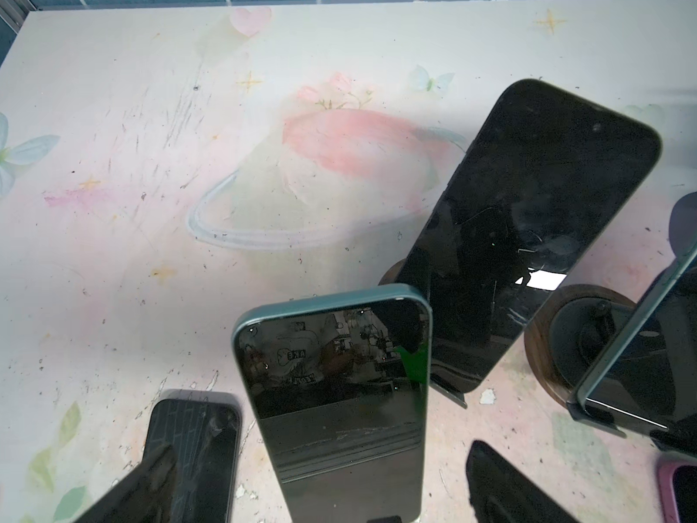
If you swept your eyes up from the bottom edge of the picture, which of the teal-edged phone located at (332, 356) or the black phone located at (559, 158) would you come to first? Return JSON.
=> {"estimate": "the teal-edged phone"}
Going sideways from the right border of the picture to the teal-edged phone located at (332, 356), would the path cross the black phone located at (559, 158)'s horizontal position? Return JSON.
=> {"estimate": "yes"}
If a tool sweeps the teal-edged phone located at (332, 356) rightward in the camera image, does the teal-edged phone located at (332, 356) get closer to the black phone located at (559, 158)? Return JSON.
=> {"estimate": "yes"}
